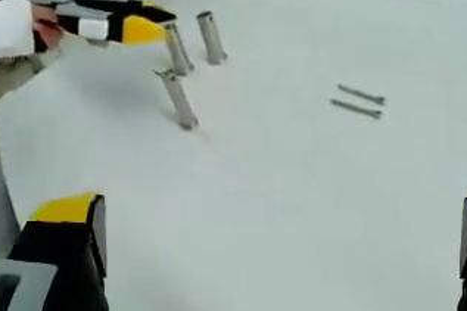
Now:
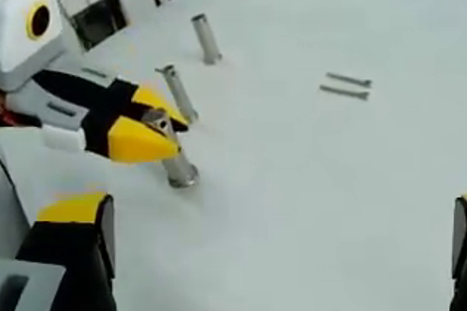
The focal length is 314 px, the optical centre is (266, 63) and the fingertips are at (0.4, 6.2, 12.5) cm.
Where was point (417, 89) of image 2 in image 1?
[431, 108]
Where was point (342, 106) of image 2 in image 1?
[352, 122]
